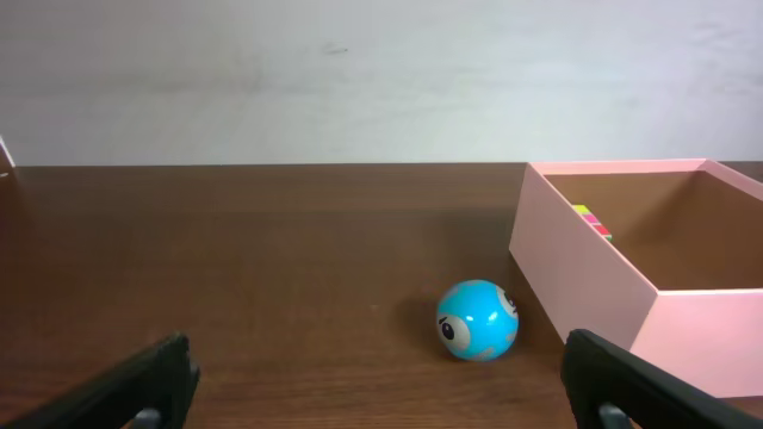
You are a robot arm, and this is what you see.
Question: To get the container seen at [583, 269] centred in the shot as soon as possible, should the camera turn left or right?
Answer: Right

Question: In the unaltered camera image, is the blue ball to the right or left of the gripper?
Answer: Right

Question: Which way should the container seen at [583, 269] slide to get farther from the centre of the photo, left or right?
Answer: Right

